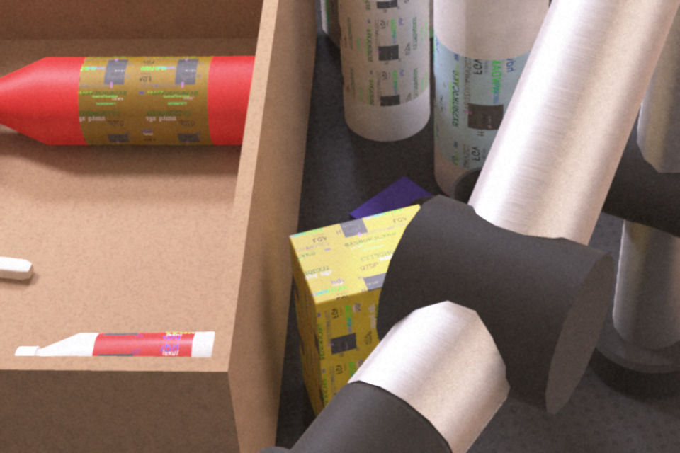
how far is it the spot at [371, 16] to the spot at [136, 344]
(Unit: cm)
36
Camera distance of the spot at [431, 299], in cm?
61
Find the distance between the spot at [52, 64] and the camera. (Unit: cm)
129
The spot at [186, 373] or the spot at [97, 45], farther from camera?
spot at [97, 45]
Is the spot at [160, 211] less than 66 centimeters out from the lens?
nope
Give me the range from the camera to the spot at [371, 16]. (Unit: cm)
122
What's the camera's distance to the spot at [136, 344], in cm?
103
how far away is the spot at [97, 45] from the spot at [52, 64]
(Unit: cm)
15
